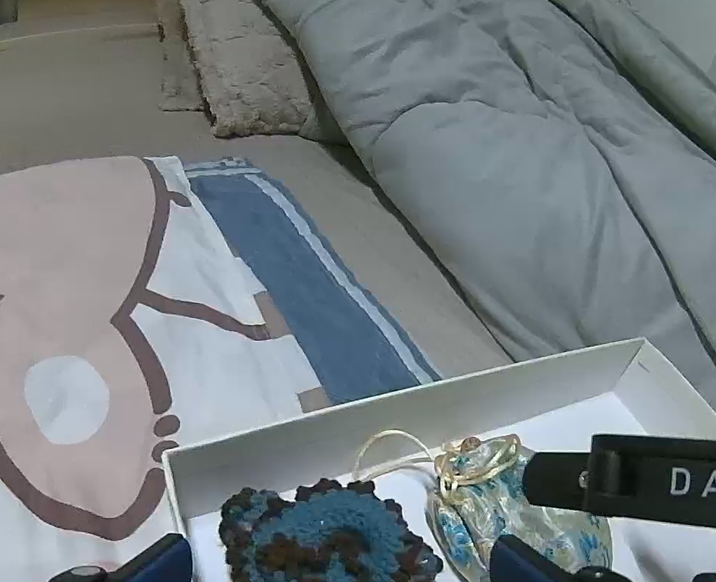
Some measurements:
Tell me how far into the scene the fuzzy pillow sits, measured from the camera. Approx. 58.6 cm.
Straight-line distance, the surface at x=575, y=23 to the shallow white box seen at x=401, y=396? Approx. 61.2 cm.
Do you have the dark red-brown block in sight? No.
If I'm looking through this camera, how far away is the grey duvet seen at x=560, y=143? Approx. 44.4 cm.
